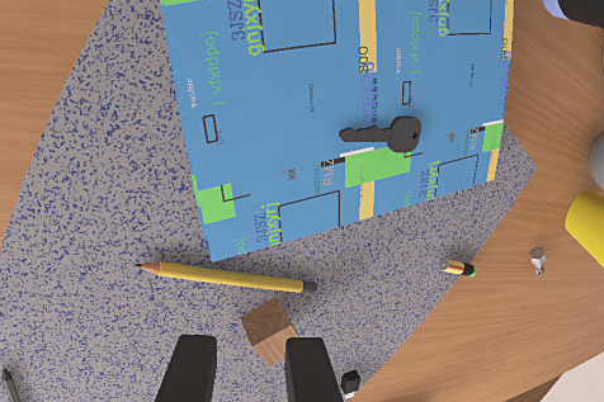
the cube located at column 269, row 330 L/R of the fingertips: Right.
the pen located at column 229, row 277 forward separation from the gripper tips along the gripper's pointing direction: 0.124 m.
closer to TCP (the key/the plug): The key.
